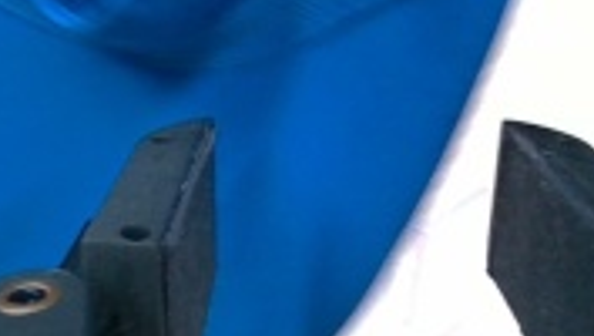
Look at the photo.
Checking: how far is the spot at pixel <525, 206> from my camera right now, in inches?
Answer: 4.0 in
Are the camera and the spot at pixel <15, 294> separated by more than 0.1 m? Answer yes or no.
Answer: no
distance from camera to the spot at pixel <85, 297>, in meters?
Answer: 0.074 m
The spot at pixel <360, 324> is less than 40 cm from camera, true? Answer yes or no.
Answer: yes
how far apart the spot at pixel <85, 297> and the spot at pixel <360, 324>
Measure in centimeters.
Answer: 19.2 cm
